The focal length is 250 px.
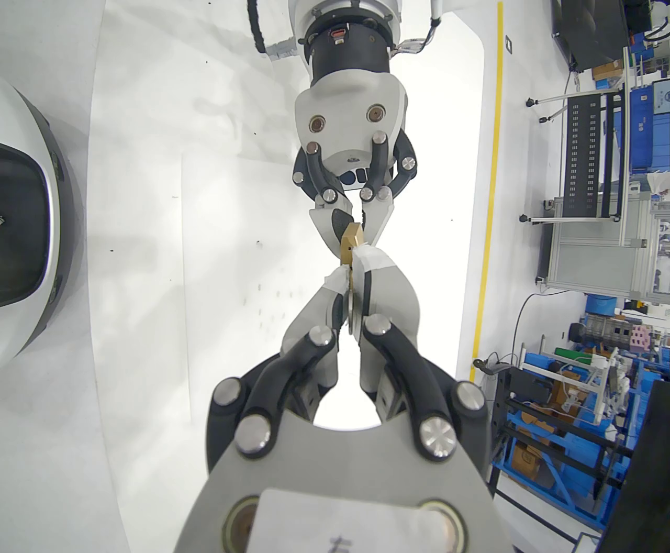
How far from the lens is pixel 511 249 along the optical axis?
232.0 cm

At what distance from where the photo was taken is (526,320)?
2.69 meters

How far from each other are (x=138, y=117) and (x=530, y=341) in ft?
12.18

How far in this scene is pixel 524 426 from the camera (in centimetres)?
218.5

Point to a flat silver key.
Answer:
(352,315)

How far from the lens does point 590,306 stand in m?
4.47

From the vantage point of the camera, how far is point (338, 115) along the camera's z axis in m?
0.17

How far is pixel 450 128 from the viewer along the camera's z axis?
1.499 feet

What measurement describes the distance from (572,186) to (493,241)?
2.947 ft

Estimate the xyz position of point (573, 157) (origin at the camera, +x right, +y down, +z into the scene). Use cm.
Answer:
(208.5, -98.9, 207.0)

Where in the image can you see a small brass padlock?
(350, 242)

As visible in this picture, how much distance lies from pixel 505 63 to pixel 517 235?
1570mm

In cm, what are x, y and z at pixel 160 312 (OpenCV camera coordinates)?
(-18.0, 4.4, 24.6)

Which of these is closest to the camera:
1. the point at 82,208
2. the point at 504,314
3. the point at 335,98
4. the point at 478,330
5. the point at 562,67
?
the point at 335,98

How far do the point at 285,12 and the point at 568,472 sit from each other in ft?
11.40

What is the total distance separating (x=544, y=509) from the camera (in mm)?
2037

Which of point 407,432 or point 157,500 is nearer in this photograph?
point 407,432

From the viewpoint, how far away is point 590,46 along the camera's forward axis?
291.9cm

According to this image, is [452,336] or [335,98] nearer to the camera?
[335,98]
